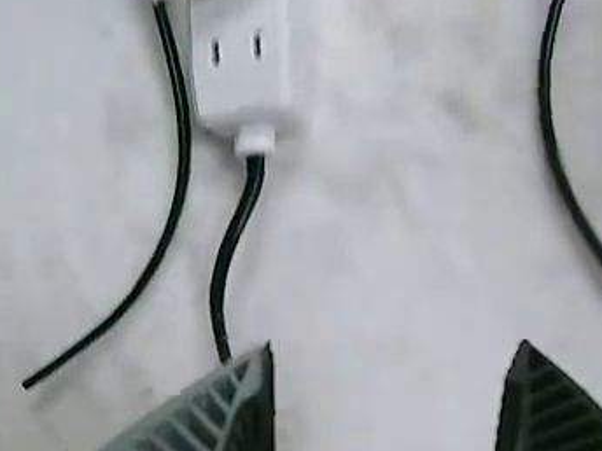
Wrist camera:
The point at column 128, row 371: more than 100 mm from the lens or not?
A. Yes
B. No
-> A. Yes
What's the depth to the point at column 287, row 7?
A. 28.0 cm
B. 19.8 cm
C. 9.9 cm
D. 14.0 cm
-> B. 19.8 cm
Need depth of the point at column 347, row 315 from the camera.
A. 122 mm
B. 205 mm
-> B. 205 mm
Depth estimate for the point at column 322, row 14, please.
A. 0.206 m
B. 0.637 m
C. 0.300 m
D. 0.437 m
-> A. 0.206 m
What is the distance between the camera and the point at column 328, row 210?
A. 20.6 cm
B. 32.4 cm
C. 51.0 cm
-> A. 20.6 cm
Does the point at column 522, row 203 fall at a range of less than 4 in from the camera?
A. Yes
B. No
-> B. No
